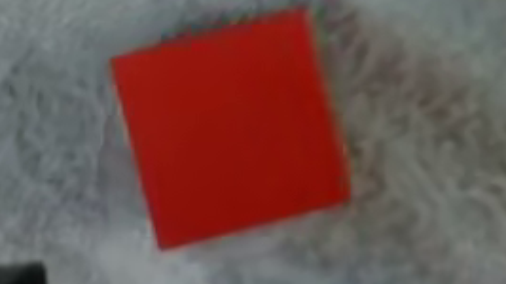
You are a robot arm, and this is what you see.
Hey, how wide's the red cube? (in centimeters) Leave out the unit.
3.7
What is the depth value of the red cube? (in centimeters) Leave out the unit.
22.0
